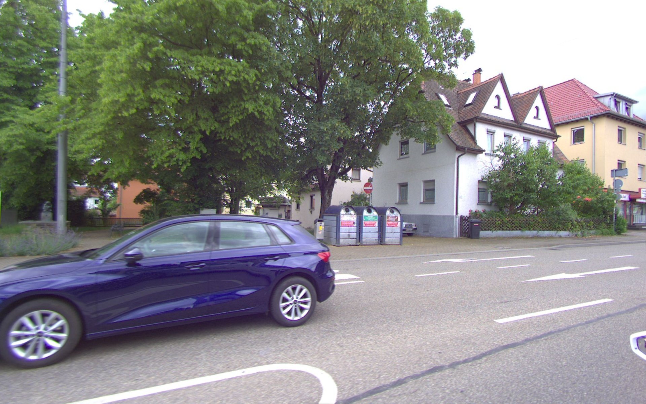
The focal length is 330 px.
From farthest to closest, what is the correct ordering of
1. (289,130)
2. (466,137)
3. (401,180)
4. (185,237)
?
(401,180) > (466,137) > (289,130) > (185,237)

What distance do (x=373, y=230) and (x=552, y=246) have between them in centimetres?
834

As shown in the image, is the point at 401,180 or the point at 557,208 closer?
the point at 557,208

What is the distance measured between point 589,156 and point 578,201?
9.84 metres

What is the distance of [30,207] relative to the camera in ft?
69.9

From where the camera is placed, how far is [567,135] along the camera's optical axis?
97.4 ft

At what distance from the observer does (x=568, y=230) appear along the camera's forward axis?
65.6ft

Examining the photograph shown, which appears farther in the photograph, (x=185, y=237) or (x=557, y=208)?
(x=557, y=208)

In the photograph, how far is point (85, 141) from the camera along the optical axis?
11.2 meters

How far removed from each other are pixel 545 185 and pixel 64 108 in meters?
22.8

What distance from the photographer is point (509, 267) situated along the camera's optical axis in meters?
9.08

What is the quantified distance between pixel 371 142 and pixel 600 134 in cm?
2195

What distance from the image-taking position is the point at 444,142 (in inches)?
798

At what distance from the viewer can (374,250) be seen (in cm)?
1227

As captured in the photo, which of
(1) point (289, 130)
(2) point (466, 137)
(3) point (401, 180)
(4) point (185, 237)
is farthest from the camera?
(3) point (401, 180)

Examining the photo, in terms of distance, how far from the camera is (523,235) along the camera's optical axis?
1898 cm

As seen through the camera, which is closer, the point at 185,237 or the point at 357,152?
the point at 185,237

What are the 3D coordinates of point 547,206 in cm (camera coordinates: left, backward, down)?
(-1395, -2080, 14)

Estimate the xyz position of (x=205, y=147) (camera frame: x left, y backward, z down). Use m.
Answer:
(5.17, -14.29, -2.34)

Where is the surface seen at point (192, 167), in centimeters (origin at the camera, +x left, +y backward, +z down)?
(585, -1461, -155)

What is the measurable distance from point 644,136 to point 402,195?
26.0 m

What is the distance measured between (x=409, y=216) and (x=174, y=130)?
607 inches

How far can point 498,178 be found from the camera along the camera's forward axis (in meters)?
20.4
